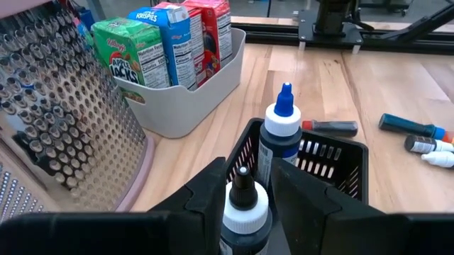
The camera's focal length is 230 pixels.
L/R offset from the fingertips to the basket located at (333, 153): right by 4 in
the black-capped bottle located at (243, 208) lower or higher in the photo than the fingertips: lower
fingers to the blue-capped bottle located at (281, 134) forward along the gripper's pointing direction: 3 in
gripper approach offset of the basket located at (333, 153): 4 in
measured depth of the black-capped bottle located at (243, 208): 5 in
